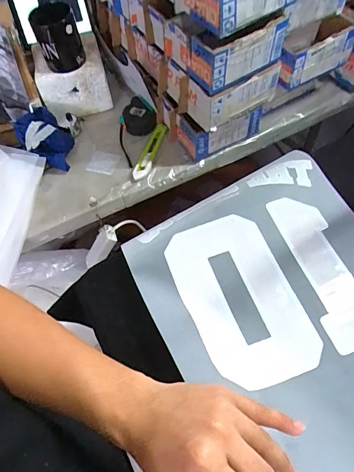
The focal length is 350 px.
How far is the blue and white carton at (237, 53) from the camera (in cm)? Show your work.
Edge pixels: (188, 67), (283, 43)
Physical size parallel to the image plane ≈ 16.0 cm
Apparent size = √((283 - 188)² + (67 - 43)²) = 98 px
Distance = focal length · physical size / apparent size = 350 · 16.0 / 98 = 57.1 cm
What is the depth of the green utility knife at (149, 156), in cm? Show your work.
Edge pixels: (165, 124), (136, 181)
Physical size parallel to the image plane ≈ 13.0 cm
Apparent size = √((165 - 136)² + (181 - 124)²) = 64 px
Distance = focal length · physical size / apparent size = 350 · 13.0 / 64 = 71.1 cm
